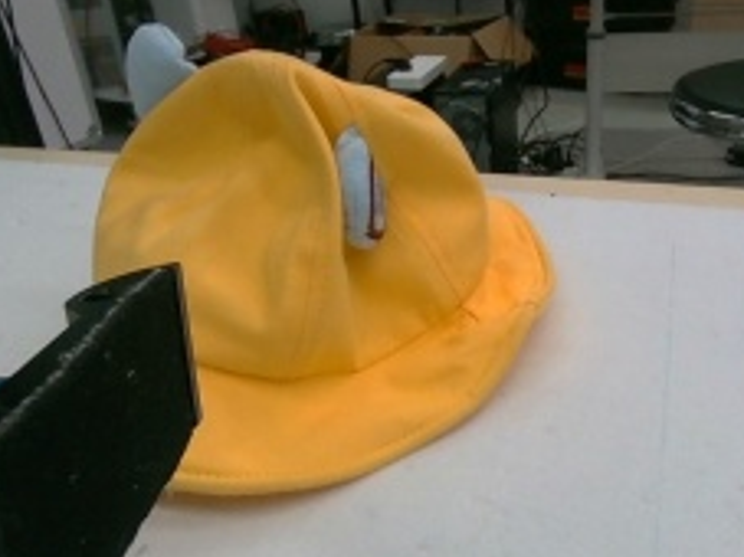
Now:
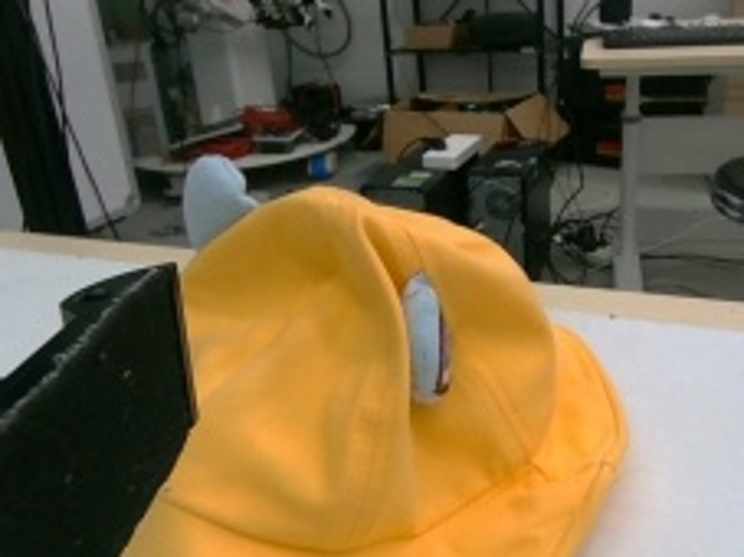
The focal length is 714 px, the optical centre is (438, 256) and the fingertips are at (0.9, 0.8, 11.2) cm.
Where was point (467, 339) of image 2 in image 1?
[400, 195]
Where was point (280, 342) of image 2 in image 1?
[222, 194]
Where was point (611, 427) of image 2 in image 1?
[540, 276]
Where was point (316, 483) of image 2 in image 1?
[257, 312]
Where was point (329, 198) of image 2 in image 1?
[263, 57]
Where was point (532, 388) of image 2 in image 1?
[464, 239]
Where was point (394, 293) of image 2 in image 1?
[327, 143]
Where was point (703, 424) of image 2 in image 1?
[628, 279]
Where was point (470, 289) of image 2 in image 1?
[402, 147]
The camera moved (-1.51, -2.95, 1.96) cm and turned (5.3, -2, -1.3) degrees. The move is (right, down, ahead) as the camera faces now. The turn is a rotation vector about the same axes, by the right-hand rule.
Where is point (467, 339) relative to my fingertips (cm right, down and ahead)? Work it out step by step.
Match in image 1: (400, 195)
Lens distortion: small
With the camera's turn undone = (400, 195) rotated by (-5.3, 2, 1.3) degrees = (426, 261)
Parallax in y = 261 - 339 = -78 px
Pixels from centre = 261 - 256 = 5 px
Depth = (focal length × move down - pixels from centre × move ahead) / parallax = (714 × (-2.95) - 5 × 1.96) / (-78) = (-2106.3 - 9.8) / (-78) = -2116.1 / (-78) = 27.1 cm
Right of the camera = (x - centre x) × depth / focal length = (467 - 438) × 27.1 / 714 = 1.1 cm
Down from the camera = (y - centre y) × depth / focal length = (339 - 256) × 27.1 / 714 = 3.2 cm
Offset = (right, down, depth) - fingertips = (1.1, 3.2, 27.1) - (0.9, 0.8, 11.2) = (0.2, 2.4, 15.9) cm
Between the fingers? no
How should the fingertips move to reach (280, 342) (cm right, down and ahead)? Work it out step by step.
Match in image 1: (222, 194)
Lens distortion: small
With the camera's turn undone = (222, 194) rotated by (-5.3, 2, 1.3) degrees = (250, 256)
Parallax in y = 256 - 342 = -86 px
Pixels from centre = 256 - 256 = 0 px
Depth = (focal length × move down - pixels from centre × move ahead) / parallax = (714 × (-2.95) - 0 × 1.96) / (-86) = (-2106.3 - 0) / (-86) = -2106.3 / (-86) = 24.5 cm
Right of the camera = (x - centre x) × depth / focal length = (280 - 438) × 24.5 / 714 = -5.4 cm
Down from the camera = (y - centre y) × depth / focal length = (342 - 256) × 24.5 / 714 = 3.0 cm
Offset = (right, down, depth) - fingertips = (-5.4, 3.0, 24.5) - (0.9, 0.8, 11.2) = (-6.3, 2.2, 13.3) cm
Between the fingers? no
